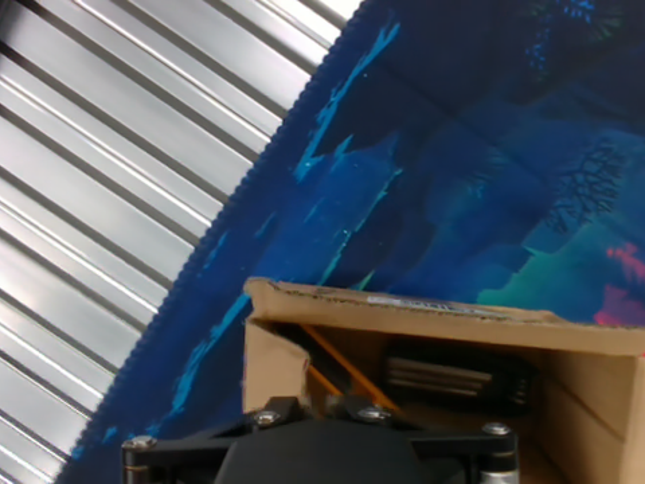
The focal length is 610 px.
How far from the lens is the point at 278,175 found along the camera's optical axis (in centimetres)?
46.7

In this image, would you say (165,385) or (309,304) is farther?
(165,385)

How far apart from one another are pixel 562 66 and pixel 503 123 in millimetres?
60

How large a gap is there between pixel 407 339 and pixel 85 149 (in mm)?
287

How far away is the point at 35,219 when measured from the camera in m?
0.473

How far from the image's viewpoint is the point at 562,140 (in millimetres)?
462

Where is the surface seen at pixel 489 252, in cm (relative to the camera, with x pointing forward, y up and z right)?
(46.5, -0.8, 12.8)

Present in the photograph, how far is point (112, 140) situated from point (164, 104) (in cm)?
4.9

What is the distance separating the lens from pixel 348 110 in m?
0.465

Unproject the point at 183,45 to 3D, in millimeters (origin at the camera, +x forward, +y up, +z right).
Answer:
(467, 150, -106)

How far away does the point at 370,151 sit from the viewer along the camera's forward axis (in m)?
0.465

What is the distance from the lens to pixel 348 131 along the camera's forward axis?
1.527ft

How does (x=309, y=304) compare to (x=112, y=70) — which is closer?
(x=309, y=304)

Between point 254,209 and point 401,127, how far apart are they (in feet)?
0.422

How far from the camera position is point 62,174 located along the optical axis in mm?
471

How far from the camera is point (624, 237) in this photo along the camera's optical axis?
1.517 feet

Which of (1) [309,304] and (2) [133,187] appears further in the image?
(2) [133,187]

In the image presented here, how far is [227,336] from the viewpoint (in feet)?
1.545

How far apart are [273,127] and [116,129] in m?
0.121

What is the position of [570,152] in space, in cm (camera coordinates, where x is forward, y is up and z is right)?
(46.2, 6.8, 18.8)

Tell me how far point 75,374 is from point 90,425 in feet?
0.137
